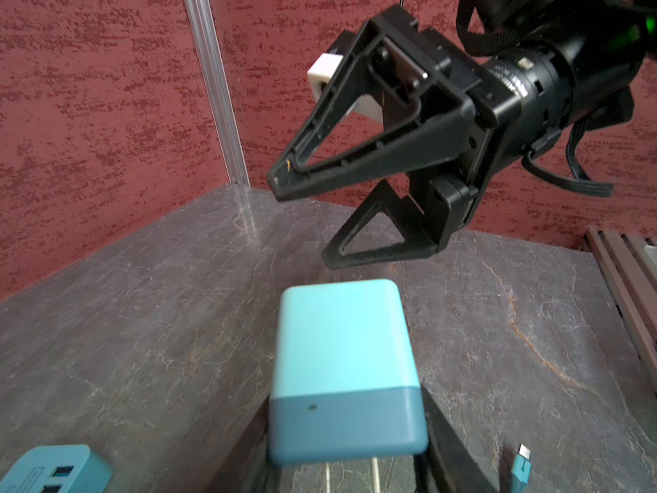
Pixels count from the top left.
width (the teal charger block located at (346, 409)): 3.9 cm.
camera range to the teal charger block located at (346, 409): 7.0 cm.
